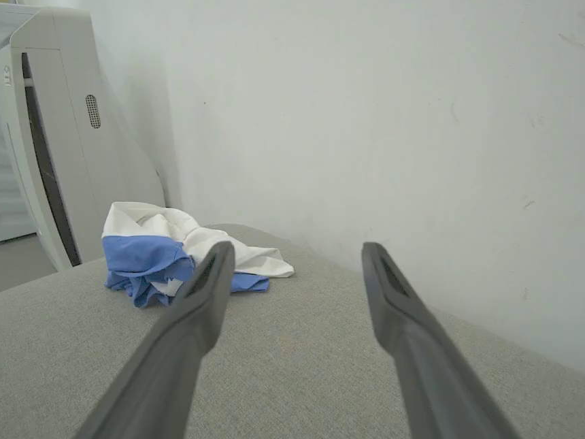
**Checking: how far is pixel x=414, y=116 from my camera right now? A rough figure will do. Tell me briefly.**
The depth at pixel x=414, y=116 is 50 cm.

**What depth would a depth sensor at the camera report for pixel x=537, y=312? A rough figure will do. Tell me briefly.**
The camera sees pixel x=537, y=312 at a depth of 45 cm.

**Depth of pixel x=315, y=161 from the viewer? A rough figure will do. Tell me briefly.**
Pixel x=315, y=161 lies at roughly 67 cm from the camera.

**Not the pixel distance, the real one: how far is pixel x=315, y=161 from pixel x=286, y=386? A rough figure will do. Answer in a sentence.**
Measured in 3D, the distance from pixel x=315, y=161 to pixel x=286, y=386 is 46 cm.

**Judging by depth only, is pixel x=286, y=386 nearer to the viewer than pixel x=511, y=318? Answer yes or no.**
yes

**How far is pixel x=516, y=117 from where the picture was taken? A rough figure will do. Answer in a sentence.**
The distance from the camera to pixel x=516, y=117 comes out to 41 cm.

**If I'm looking through this camera, how far away is pixel x=460, y=134? A rough figure will do. Tell me briefly.**
Pixel x=460, y=134 lies at roughly 46 cm from the camera.

**For the log: distance between pixel x=460, y=134 and pixel x=516, y=117? A rough figure will do. Answer in a sentence.**
The segment joining pixel x=460, y=134 and pixel x=516, y=117 has a length of 7 cm.

